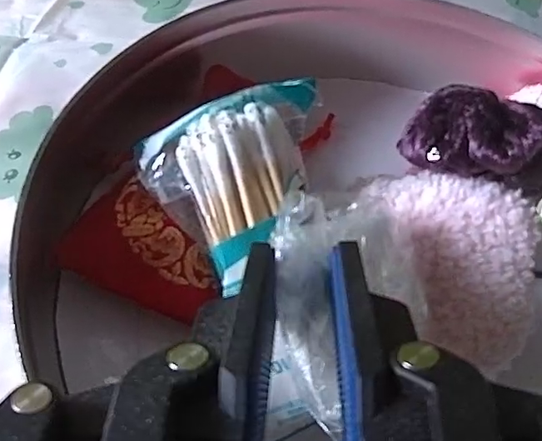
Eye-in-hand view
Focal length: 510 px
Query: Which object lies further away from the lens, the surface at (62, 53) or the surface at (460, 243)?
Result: surface at (62, 53)
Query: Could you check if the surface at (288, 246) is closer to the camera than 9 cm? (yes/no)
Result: no
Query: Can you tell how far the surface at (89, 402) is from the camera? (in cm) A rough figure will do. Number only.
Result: 8
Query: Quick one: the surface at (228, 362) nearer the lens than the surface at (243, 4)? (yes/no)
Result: yes
